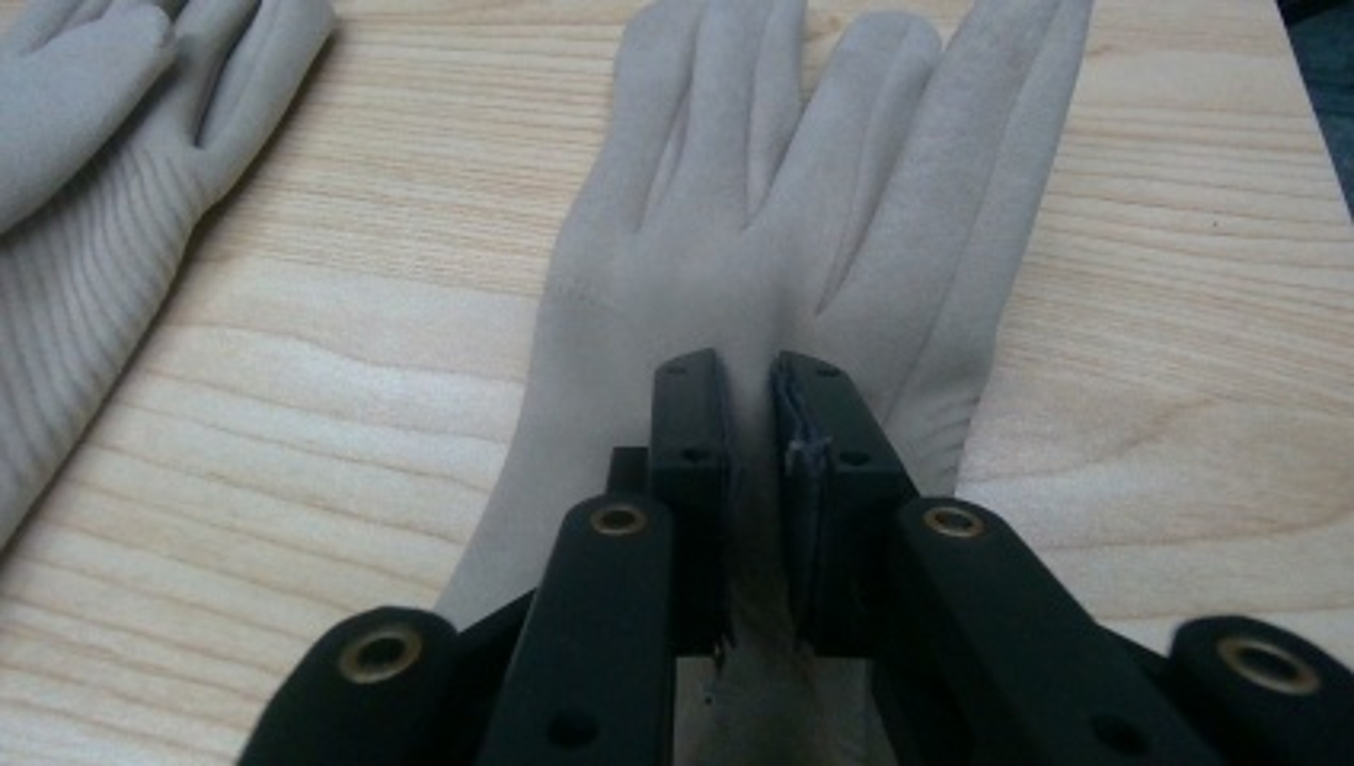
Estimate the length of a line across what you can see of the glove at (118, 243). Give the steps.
Real span ≈ 2.8 cm
Edges: (51, 201), (170, 275)
Span in the image = √((170 − 51)² + (275 − 201)²) = 140 px
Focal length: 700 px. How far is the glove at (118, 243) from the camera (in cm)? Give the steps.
Distance from the camera = focal length × real span / span in the image = 700 × 2.8 / 140 = 14.0 cm
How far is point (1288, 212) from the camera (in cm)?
14.3
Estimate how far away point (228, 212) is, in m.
0.15
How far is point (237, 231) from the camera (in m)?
0.15
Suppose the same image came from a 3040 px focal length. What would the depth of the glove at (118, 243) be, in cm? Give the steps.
Distance from the camera = focal length × real span / span in the image = 3040 × 2.8 / 140 = 60.8 cm
